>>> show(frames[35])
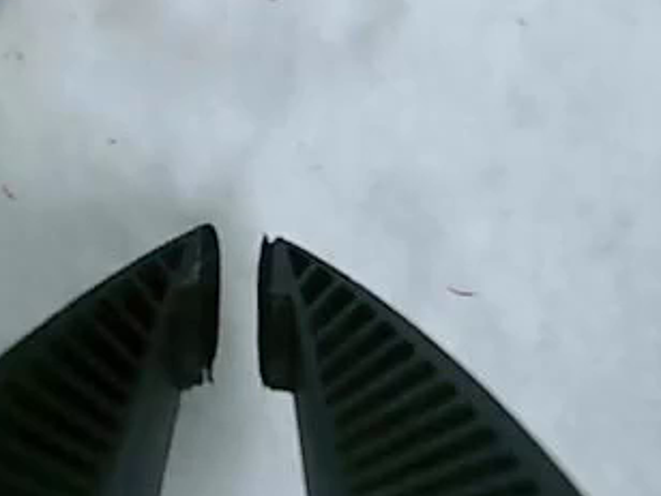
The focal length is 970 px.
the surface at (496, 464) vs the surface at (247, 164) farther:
The surface at (247, 164).
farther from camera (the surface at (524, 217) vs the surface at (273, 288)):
The surface at (524, 217).
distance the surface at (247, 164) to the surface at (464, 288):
0.04 metres.
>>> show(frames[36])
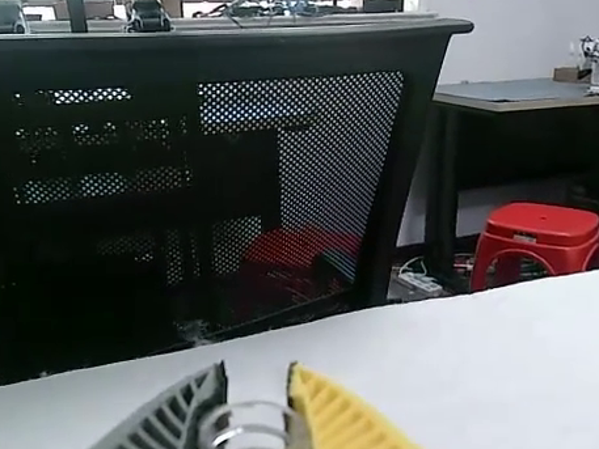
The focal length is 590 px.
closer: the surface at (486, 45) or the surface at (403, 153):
The surface at (403, 153).
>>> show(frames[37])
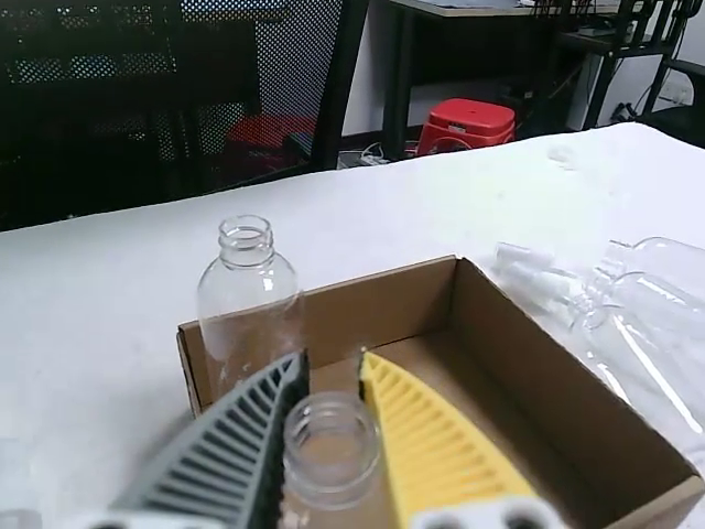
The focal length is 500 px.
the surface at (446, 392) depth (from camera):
0.26 metres.
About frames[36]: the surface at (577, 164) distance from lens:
2.06 metres.
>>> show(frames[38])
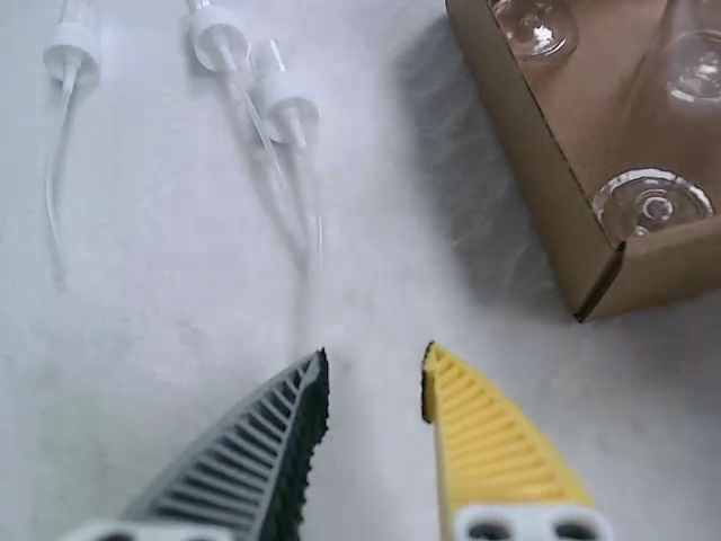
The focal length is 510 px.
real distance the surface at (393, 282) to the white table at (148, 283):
0.09 metres.
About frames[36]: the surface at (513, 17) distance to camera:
2.11 metres.
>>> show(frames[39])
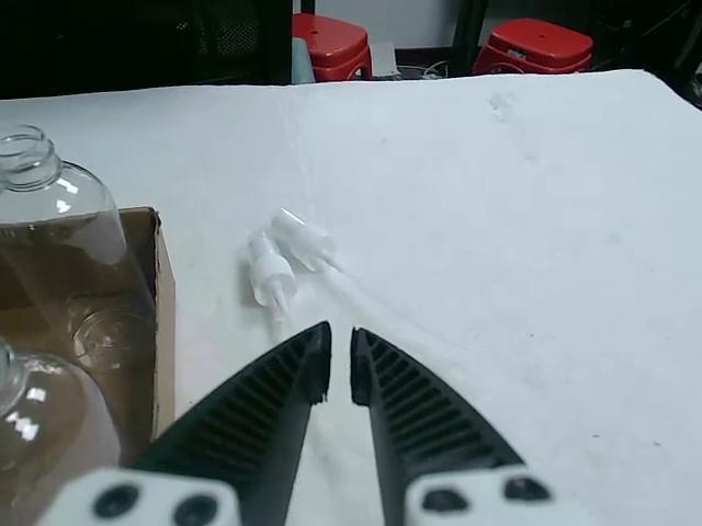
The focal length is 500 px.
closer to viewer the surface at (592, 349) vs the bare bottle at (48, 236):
The bare bottle at (48, 236).
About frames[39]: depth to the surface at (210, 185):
0.37 metres.
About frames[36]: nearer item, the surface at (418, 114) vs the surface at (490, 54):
The surface at (418, 114).
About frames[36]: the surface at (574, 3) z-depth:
2.15 metres.
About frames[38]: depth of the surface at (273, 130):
0.20 metres.
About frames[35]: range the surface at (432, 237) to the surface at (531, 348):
0.02 metres.
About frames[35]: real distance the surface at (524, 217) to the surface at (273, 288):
0.05 metres.
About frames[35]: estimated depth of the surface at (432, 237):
0.16 metres.
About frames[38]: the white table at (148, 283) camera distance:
0.19 metres.
